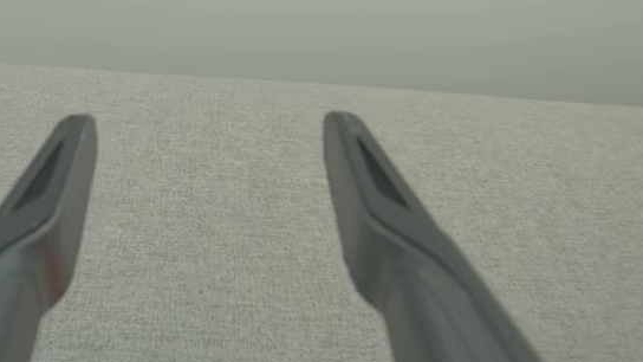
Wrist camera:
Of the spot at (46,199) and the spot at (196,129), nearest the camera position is the spot at (46,199).
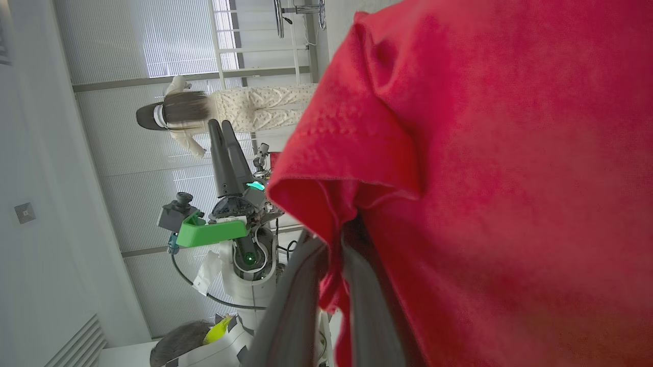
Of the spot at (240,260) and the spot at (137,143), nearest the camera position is the spot at (240,260).
